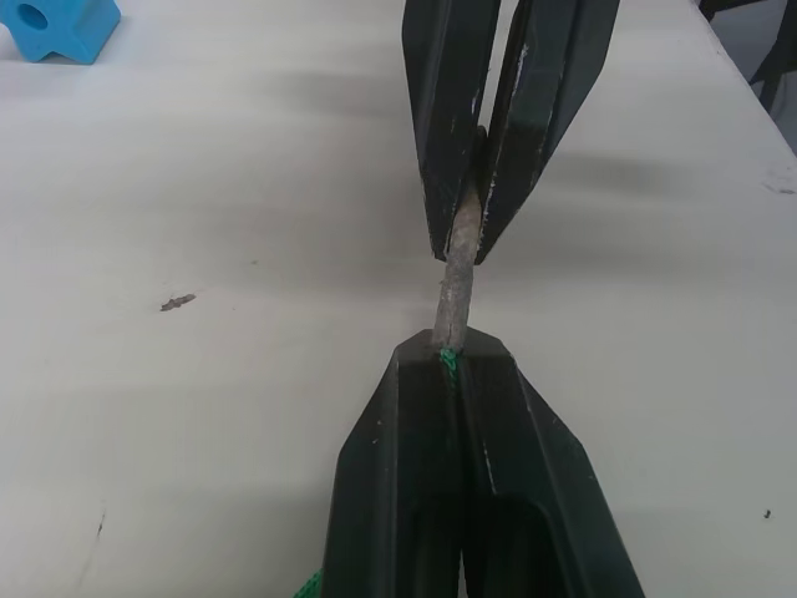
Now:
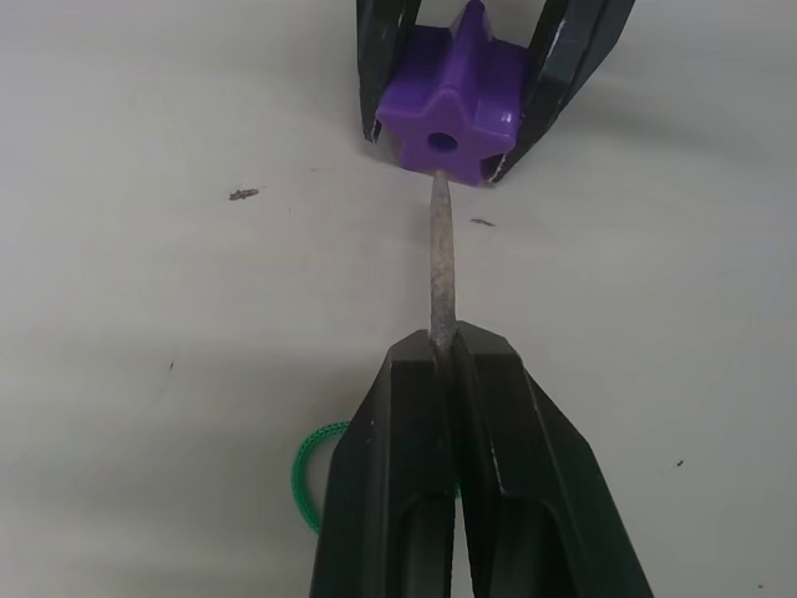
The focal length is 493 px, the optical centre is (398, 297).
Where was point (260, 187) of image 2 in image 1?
[198, 291]
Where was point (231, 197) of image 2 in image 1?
[163, 308]
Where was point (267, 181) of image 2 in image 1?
[204, 284]
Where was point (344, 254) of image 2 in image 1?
[304, 346]
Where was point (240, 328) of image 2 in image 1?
[188, 459]
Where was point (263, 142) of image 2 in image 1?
[195, 245]
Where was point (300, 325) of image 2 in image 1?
[263, 440]
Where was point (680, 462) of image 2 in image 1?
[767, 515]
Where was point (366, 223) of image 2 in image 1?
[324, 307]
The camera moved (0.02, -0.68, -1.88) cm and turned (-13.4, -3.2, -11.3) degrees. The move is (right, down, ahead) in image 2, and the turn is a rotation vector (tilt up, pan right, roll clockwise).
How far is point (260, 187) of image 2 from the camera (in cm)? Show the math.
In image 1: (198, 291)
Lens distortion: small
With the camera's turn undone = (198, 291) rotated by (13.4, 3.2, 11.3) degrees = (239, 137)
Disparity in y = 137 − 187 = -50 px
Pixels from centre = 137 − 297 = -160 px
Depth = (focal length × move down − pixels from centre × move ahead) ÷ disparity = (493 × (-0.68) − (-160) × (-1.88)) ÷ (-50) = (-335.24 − 300.8) ÷ (-50) = -636.04 ÷ (-50) = 12.7 cm
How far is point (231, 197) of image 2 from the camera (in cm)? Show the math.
In image 1: (163, 308)
Lens distortion: small
With the camera's turn undone = (163, 308) rotated by (13.4, 3.2, 11.3) degrees = (203, 148)
Disparity in y = 148 − 197 = -49 px
Pixels from centre = 148 − 297 = -149 px
Depth = (focal length × move down − pixels from centre × move ahead) ÷ disparity = (493 × (-0.68) − (-149) × (-1.88)) ÷ (-49) = (-335.24 − 280.12) ÷ (-49) = -615.36 ÷ (-49) = 12.6 cm
